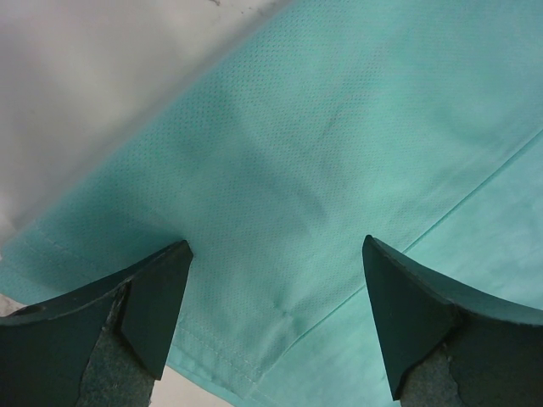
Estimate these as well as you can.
**Test item: indicate whether the shirt at (339,127) is located left or right of the gripper.**
right

**How far is it, along the gripper's heading, from the fingertips to the shirt at (339,127), in m?**
roughly 0.043 m

